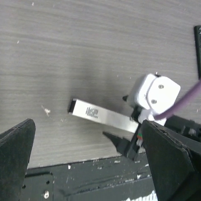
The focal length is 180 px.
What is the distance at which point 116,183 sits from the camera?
15.61 inches

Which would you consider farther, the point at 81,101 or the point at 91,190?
the point at 91,190

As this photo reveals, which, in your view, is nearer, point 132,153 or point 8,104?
point 132,153

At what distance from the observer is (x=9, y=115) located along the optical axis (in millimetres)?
296

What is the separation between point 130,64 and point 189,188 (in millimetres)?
354

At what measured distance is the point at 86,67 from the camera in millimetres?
360

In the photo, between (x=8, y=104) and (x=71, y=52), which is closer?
(x=8, y=104)

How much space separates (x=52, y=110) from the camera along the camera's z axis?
330mm

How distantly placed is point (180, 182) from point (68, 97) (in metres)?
0.279

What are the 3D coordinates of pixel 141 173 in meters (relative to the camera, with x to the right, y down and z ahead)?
(0.097, 0.173, 0.430)

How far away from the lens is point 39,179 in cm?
31.2

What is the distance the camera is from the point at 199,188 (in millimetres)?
73

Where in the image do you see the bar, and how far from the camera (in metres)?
(104, 117), 0.356 metres

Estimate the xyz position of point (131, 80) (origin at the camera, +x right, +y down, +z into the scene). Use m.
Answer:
(0.069, -0.046, 0.413)

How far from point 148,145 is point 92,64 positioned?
0.260 metres

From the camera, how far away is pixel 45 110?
0.324m

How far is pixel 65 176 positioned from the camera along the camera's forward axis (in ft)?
1.124

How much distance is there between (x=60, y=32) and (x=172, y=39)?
0.298 metres
